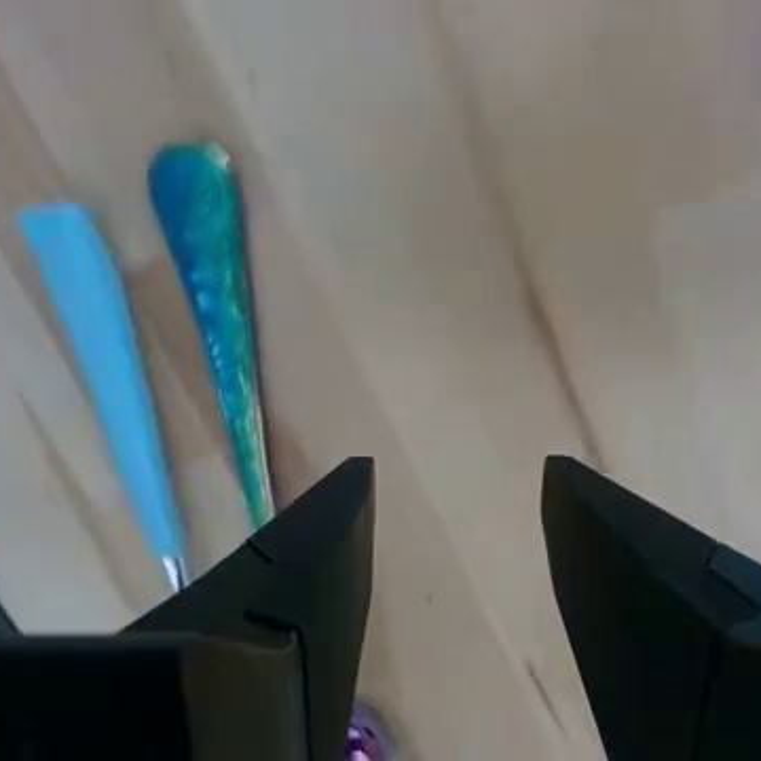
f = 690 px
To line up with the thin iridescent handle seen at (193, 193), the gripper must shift left.
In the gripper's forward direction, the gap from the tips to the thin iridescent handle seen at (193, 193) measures 5.1 cm.
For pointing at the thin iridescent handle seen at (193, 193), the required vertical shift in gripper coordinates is up.
